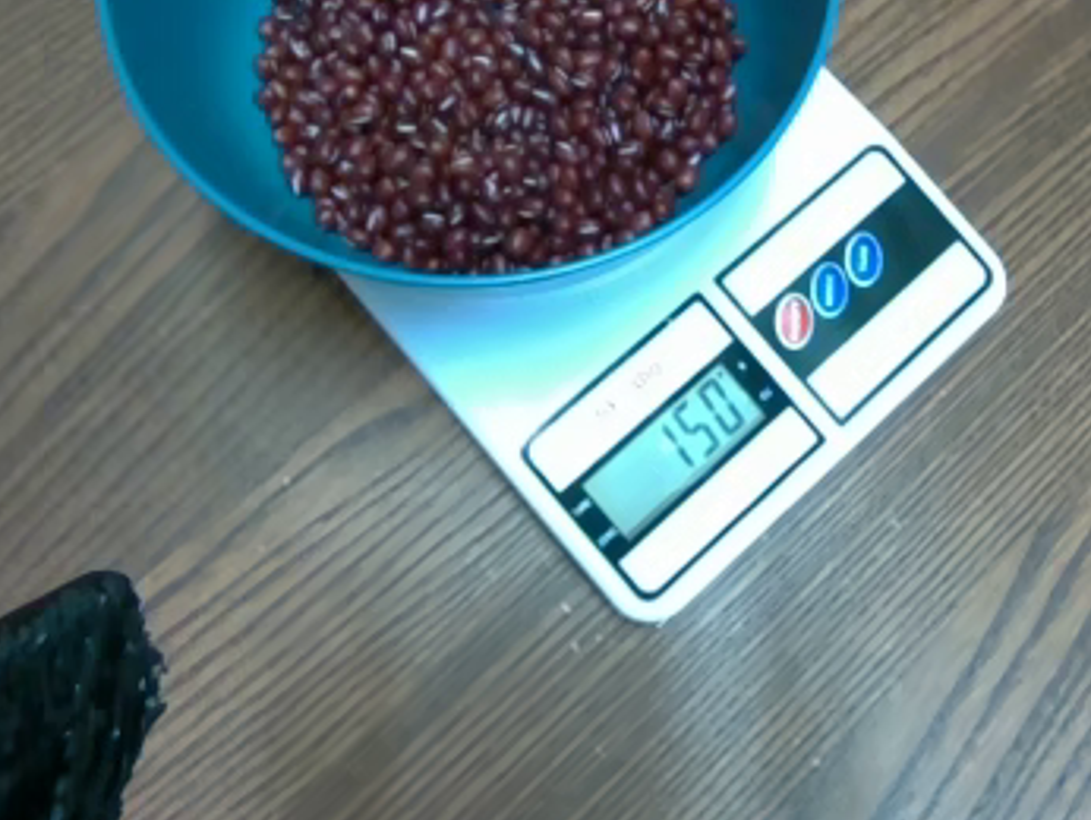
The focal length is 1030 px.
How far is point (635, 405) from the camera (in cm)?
28.7
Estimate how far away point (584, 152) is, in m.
0.268
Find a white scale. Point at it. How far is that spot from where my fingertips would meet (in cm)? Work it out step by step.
Where the fingertips would meet: at (645, 634), depth ≈ 9.5 cm
White scale: at (666, 383), depth ≈ 28.9 cm
Forward = object depth − fingertip depth = 28.9 − 9.5 = 19.4 cm
Right of the fingertips ≈ 0.4 cm
Down from the fingertips ≈ -0.2 cm
Total distance = √(forward² + right² + down²) = √(19.4² + 0.4² + (-0.2)²) = 19.4 cm
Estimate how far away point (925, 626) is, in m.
0.292
